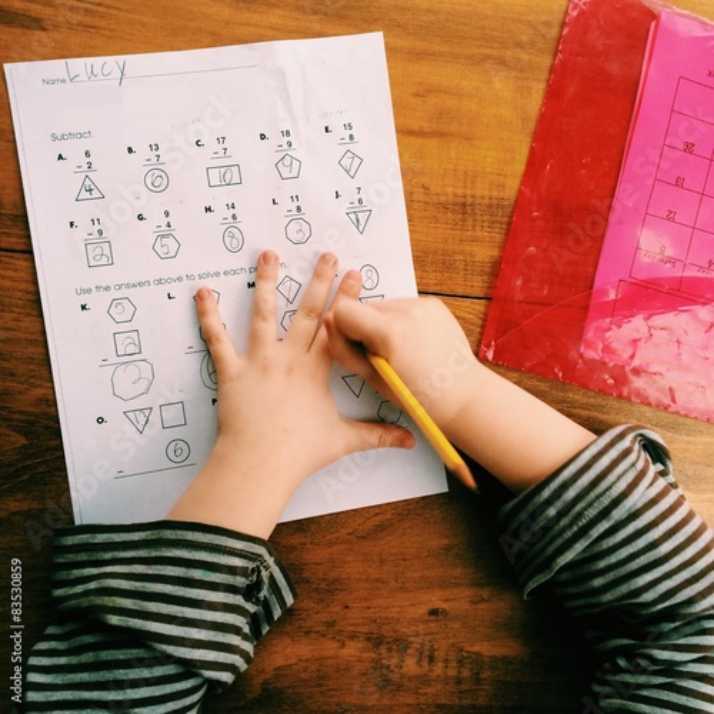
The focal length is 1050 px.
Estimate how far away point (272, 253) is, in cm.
62.1
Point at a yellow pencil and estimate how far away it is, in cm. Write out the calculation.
Position in the image: (423, 420)
Edges: (370, 353), (474, 489)
Apparent size = √((474 - 370)² + (489 - 353)²) = 171 px
Real size ≈ 9.3 cm
Distance = focal length · real size / apparent size = 1050 · 9.3 / 171 = 57.1 cm
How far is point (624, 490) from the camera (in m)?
0.596
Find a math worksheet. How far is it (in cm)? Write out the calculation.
Position in the image: (190, 226)
Edges: (160, 517), (229, 50)
Apparent size = √((229 - 160)² + (517 - 50)²) = 472 px
Real size ≈ 27.7 cm
Distance = focal length · real size / apparent size = 1050 · 27.7 / 472 = 61.6 cm
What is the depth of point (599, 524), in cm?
59.6
